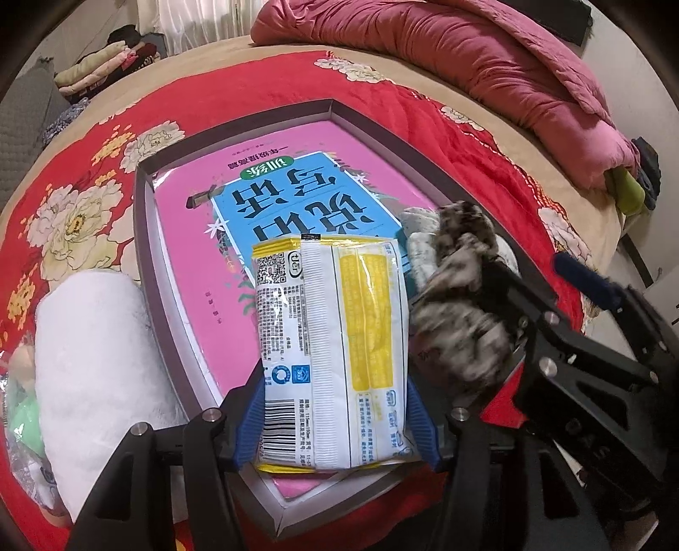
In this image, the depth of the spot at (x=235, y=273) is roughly 6 in.
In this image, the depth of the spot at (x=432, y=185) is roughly 8 in.
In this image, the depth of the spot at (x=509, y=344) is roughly 4 in.
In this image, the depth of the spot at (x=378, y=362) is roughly 4 in.
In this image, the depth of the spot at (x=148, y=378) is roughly 3 in.
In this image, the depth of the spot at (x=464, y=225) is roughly 5 in.
